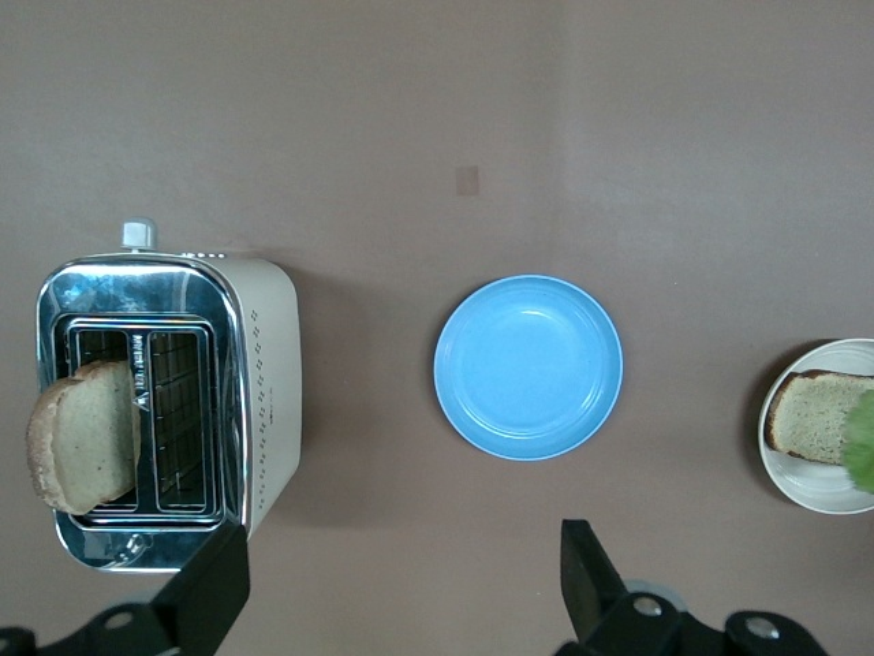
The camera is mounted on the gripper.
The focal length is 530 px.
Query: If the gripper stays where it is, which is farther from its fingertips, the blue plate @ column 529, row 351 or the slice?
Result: The blue plate.
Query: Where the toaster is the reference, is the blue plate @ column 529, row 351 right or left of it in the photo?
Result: Right.
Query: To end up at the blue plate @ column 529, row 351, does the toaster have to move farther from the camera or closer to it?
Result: Farther.
